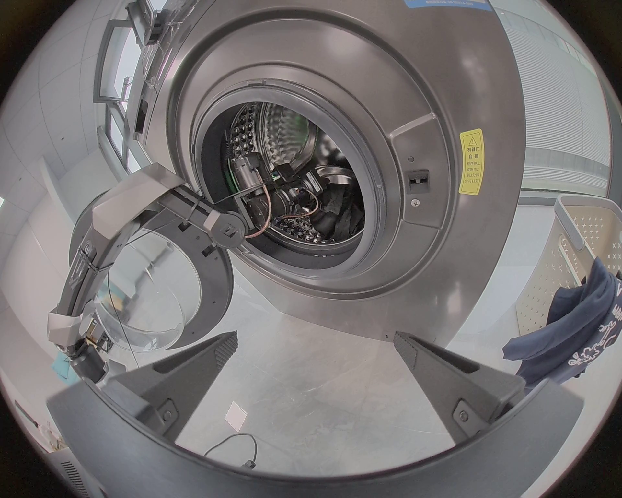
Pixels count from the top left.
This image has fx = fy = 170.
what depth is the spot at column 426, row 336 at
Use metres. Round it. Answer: 0.31 metres
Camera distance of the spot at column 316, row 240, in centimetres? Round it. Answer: 38 centimetres
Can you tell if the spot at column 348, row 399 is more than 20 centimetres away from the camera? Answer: yes
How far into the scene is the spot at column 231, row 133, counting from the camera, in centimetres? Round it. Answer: 24 centimetres
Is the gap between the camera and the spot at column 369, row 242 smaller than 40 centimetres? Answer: yes
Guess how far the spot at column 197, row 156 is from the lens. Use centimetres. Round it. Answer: 22 centimetres
